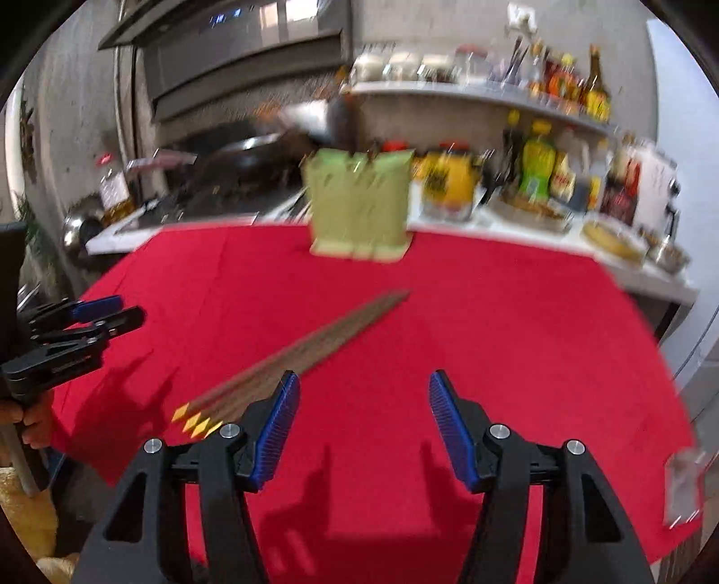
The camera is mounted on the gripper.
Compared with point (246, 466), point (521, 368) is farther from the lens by one hundred fifty-five millimetres.
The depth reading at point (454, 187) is four hundred twenty millimetres.
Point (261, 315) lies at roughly two hundred eighty-eight millimetres from the camera.
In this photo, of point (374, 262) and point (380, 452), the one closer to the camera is point (380, 452).
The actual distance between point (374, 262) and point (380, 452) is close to two hundred fifty-one millimetres.
